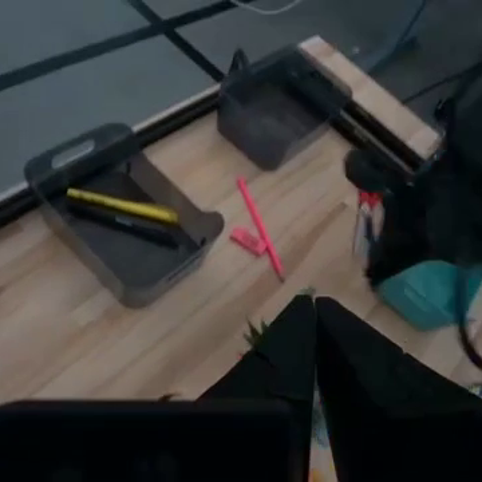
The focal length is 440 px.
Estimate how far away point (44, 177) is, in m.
0.479
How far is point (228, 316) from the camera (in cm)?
53.3
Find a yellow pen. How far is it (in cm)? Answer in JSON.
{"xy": [151, 212], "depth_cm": 55.6}
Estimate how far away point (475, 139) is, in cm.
27.9
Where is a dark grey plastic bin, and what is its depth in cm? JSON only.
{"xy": [98, 162], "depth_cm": 54.5}
